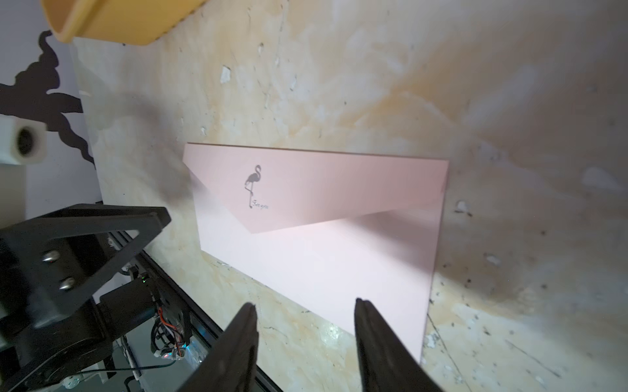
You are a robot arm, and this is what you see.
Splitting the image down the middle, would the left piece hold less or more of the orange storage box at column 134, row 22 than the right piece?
more
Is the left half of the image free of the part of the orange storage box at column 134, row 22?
no
